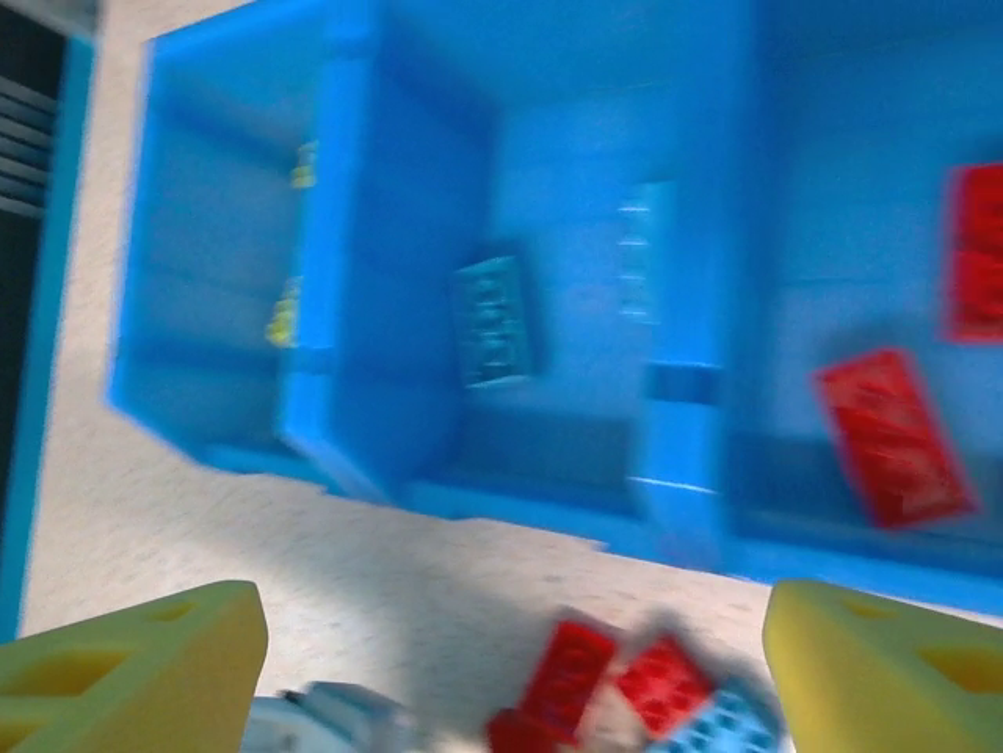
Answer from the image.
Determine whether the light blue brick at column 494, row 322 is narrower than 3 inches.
Yes

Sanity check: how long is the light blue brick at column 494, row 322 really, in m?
0.064 meters

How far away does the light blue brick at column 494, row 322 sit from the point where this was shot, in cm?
31.7 centimeters

